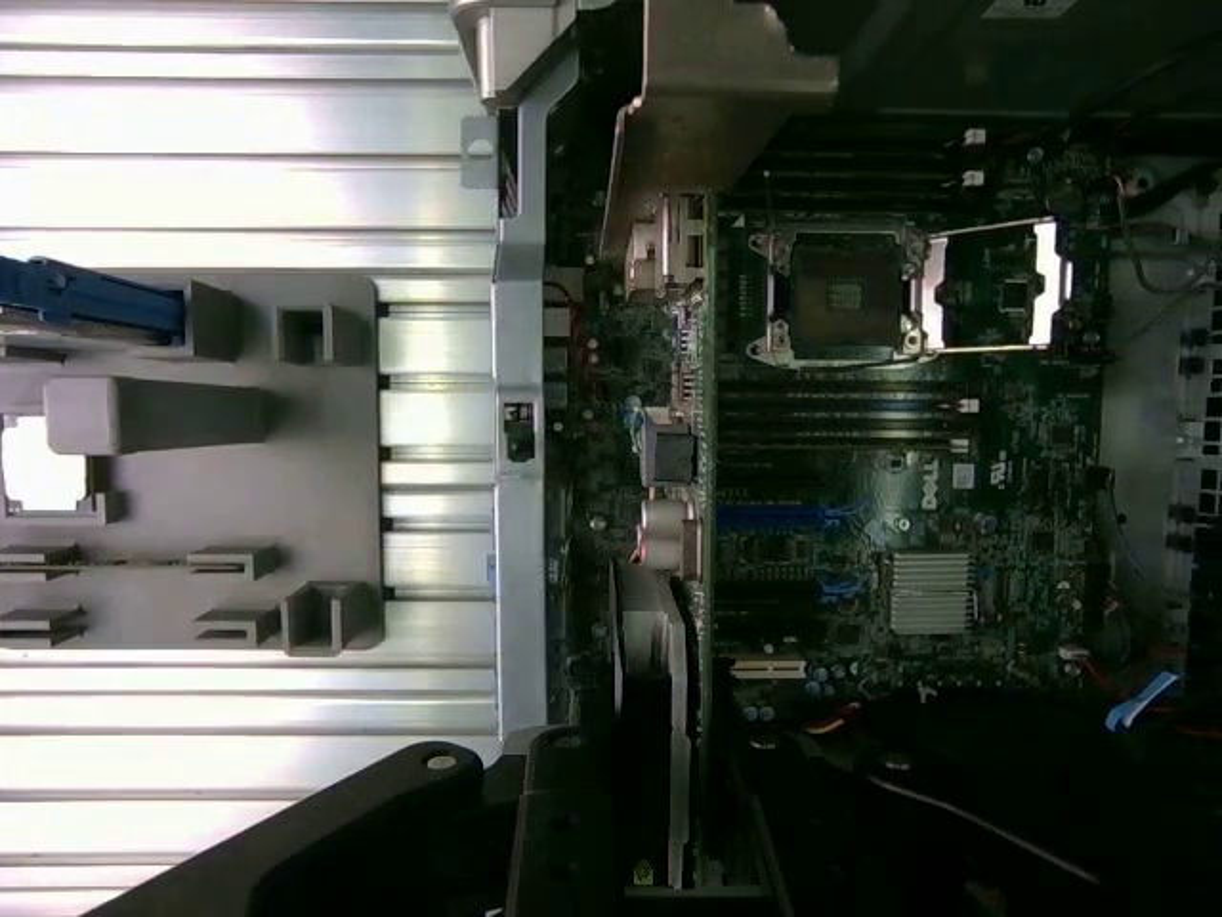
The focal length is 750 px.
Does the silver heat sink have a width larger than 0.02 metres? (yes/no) yes
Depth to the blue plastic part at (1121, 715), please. About 0.319 metres.
